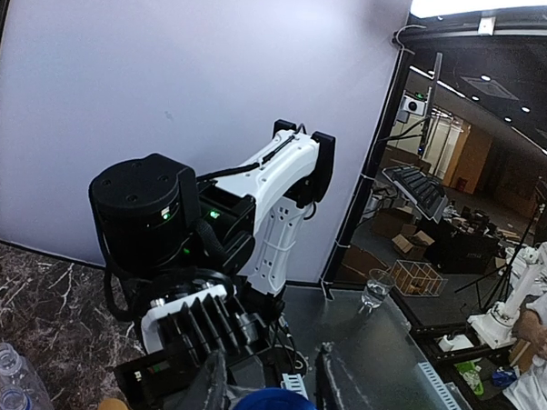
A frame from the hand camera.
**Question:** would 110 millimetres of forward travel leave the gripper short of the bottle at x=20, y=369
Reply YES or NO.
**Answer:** NO.

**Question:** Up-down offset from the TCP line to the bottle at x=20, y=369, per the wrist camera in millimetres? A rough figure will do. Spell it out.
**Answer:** One hundred seventy millimetres down.

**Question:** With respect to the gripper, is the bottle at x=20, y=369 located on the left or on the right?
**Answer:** Left.

